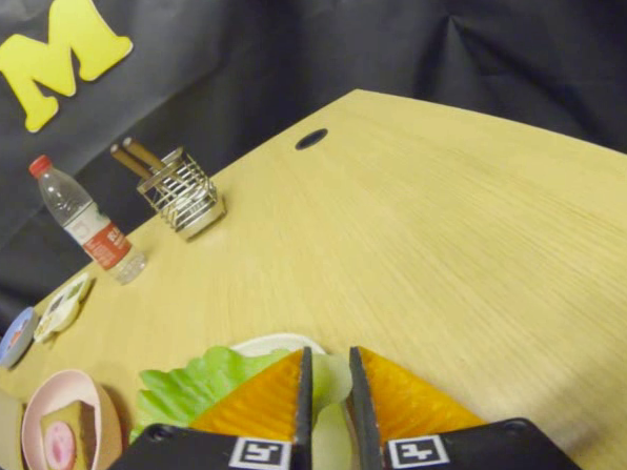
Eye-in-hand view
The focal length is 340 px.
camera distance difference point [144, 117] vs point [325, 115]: 5 inches
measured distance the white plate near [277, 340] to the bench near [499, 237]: 6 inches
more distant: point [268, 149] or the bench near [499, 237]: point [268, 149]
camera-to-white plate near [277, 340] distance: 8 inches
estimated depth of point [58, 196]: 14 inches
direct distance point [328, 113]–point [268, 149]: 5 inches
